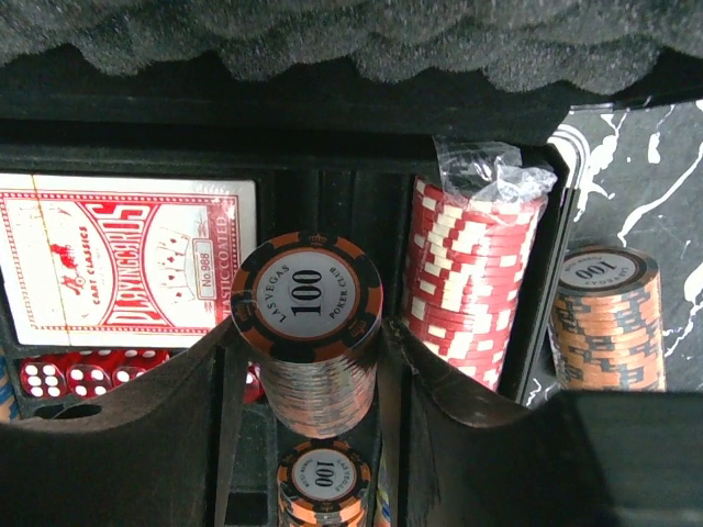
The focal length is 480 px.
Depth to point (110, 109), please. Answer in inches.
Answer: 5.0 inches
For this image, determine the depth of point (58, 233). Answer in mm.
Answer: 156 millimetres
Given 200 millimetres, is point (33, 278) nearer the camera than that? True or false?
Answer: True
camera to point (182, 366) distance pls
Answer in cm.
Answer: 9.7 centimetres
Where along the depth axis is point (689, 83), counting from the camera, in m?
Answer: 0.103 metres
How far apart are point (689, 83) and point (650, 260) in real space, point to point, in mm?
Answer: 89 millimetres
